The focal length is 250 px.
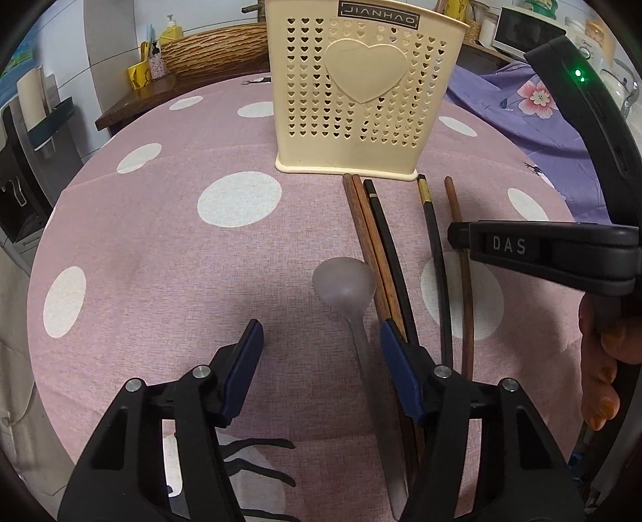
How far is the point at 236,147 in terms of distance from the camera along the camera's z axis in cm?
23.4

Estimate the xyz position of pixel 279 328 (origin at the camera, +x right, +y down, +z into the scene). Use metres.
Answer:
(-0.022, 0.037, 0.129)

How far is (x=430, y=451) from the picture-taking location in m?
0.042

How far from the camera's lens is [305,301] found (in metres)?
0.139

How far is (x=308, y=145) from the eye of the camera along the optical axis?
188 millimetres

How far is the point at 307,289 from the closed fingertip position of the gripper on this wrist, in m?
0.022

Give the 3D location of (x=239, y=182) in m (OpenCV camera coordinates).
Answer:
(-0.070, -0.067, 0.198)

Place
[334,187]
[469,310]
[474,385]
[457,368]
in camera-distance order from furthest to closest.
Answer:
[334,187] > [469,310] > [457,368] > [474,385]

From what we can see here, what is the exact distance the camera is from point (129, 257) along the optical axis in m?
0.148

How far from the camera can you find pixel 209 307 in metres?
0.132

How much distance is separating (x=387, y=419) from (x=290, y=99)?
21.0 cm

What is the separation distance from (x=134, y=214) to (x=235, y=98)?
0.288m

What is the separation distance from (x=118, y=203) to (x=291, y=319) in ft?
0.702

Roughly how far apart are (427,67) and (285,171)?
0.481 feet

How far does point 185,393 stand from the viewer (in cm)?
6.2

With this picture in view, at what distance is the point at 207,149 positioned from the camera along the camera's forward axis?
0.764ft

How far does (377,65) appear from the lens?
12.6 cm

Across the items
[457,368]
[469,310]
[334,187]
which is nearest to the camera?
[457,368]

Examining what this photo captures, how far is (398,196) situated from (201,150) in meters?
0.213

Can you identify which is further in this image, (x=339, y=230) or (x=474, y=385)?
(x=339, y=230)

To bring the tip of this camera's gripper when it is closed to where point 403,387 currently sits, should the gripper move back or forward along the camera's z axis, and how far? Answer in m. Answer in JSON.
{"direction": "back", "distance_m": 0.056}

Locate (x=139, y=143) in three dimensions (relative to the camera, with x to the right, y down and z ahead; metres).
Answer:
(-0.264, -0.168, 0.257)

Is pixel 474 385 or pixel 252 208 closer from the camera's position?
pixel 474 385

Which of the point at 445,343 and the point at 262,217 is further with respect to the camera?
the point at 262,217

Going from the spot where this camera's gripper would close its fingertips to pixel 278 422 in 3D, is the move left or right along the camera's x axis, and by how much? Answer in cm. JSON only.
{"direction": "left", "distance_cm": 2.0}

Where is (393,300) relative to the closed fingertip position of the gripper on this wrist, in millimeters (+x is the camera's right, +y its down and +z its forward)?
(42, -11, 6)

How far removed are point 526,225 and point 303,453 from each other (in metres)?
0.136
